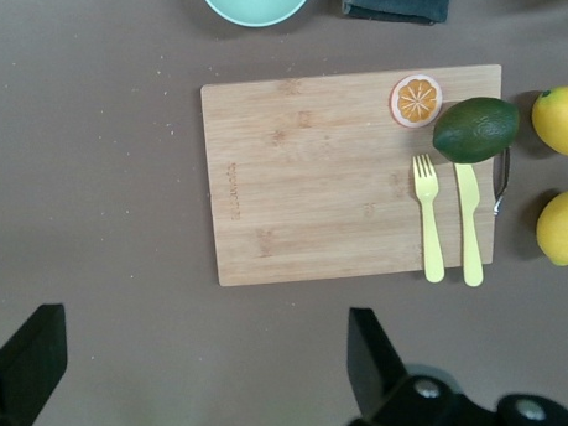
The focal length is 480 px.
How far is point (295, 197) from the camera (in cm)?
54.9
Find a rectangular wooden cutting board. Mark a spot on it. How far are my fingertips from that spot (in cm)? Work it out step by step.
Where the fingertips would meet: pixel (211, 318), depth: about 16.4 cm
Rectangular wooden cutting board: pixel (340, 172), depth: about 54.4 cm
Forward = object depth - fingertip depth = 54.4 - 16.4 = 38.0 cm
Right of the fingertips: about 12.2 cm
Down from the fingertips: about -2.8 cm
Distance = sqrt(forward^2 + right^2 + down^2) = sqrt(38.0^2 + 12.2^2 + (-2.8)^2) = 40.0 cm
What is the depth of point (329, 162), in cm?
54.1
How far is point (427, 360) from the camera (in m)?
0.613
